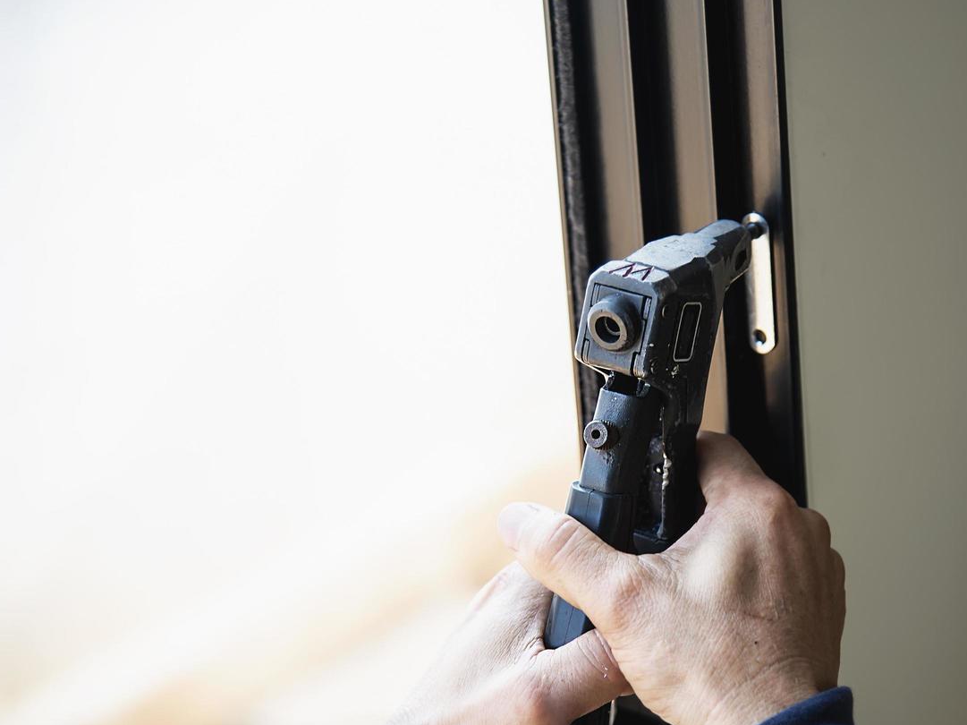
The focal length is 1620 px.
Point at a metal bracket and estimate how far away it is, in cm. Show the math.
Position in the image: (760, 286)
Endpoints: (758, 213), (761, 354)
Apparent size = √((761 - 758)² + (354 - 213)²) = 141 px
Real size ≈ 6.3 cm
Distance = focal length · real size / apparent size = 1620 · 6.3 / 141 = 72.4 cm
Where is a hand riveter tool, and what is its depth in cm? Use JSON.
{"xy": [640, 459], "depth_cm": 66.1}
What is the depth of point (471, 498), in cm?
84.4
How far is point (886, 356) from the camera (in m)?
0.800
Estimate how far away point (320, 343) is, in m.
0.832
